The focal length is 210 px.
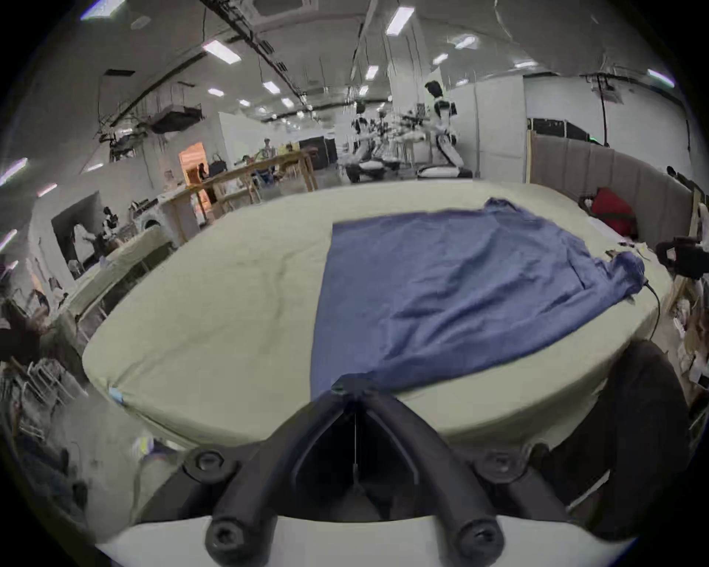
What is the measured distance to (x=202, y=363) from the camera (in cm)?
21.7

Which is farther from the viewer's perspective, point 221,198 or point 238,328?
point 221,198

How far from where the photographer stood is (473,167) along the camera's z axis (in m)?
2.826

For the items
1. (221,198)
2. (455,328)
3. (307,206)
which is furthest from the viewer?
(221,198)

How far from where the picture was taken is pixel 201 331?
26.8cm

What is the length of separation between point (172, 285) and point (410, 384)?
0.607m

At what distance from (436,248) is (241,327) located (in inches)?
13.54

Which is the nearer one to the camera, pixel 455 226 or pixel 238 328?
pixel 238 328

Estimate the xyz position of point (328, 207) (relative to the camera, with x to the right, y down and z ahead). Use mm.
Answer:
(-94, -280, 724)

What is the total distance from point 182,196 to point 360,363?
2.447m

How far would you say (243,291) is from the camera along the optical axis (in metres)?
0.342

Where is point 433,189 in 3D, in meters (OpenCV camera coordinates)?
(0.338, -0.410, 0.805)

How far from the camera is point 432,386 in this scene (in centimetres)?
16.8

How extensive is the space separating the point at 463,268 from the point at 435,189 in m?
0.673

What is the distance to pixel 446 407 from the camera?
0.487 feet

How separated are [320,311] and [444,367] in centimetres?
16.7

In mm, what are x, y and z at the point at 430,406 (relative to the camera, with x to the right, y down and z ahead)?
(65, 105, 152)

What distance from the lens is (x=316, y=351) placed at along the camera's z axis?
21.8cm

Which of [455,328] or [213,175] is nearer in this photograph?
[455,328]

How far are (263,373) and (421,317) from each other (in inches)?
7.38

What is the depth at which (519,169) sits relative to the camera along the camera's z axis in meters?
1.952

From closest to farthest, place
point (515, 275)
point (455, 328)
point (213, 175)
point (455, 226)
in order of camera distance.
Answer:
point (455, 328) < point (515, 275) < point (455, 226) < point (213, 175)

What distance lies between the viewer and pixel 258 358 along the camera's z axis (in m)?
0.218
